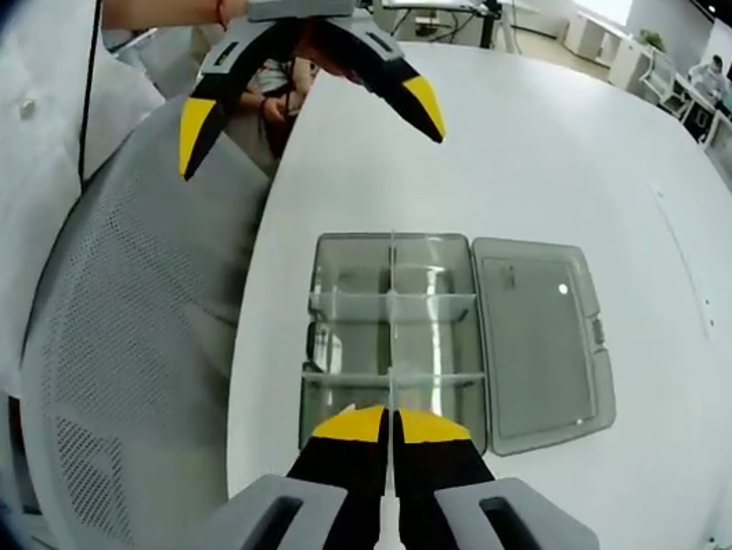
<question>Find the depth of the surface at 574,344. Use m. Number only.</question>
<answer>0.185</answer>
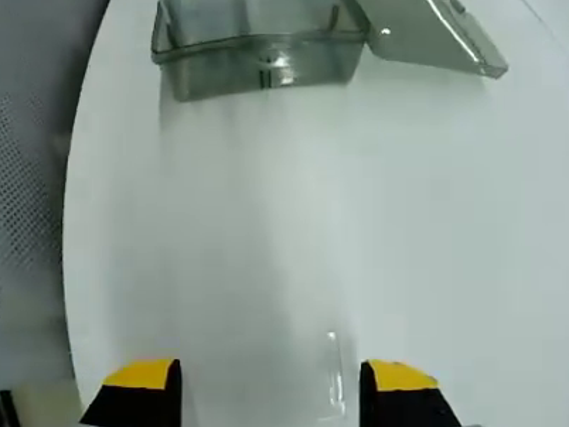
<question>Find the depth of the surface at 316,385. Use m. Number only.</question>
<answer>0.125</answer>
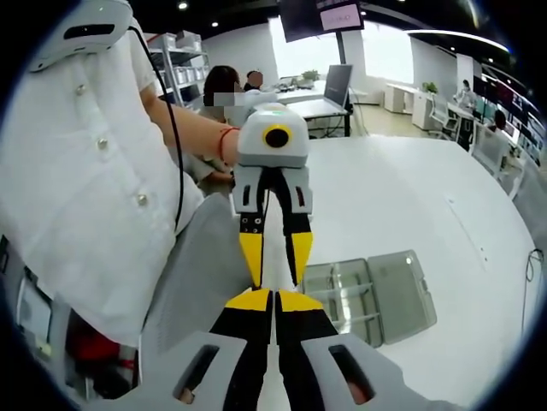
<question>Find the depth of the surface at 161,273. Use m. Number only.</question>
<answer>0.210</answer>
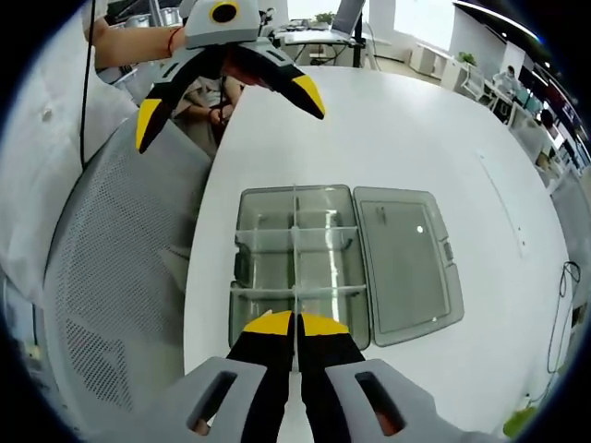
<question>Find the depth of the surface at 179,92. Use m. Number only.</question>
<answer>0.124</answer>
